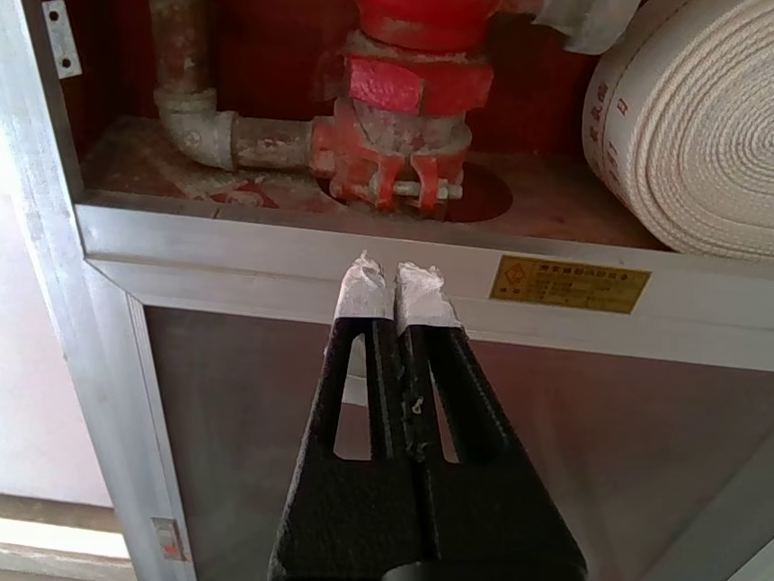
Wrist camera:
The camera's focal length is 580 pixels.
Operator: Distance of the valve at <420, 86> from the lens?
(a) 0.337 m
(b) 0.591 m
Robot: a
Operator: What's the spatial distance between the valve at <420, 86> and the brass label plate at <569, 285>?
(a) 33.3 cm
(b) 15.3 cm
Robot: b
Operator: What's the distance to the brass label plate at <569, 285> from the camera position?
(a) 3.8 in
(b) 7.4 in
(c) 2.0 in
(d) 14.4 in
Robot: d
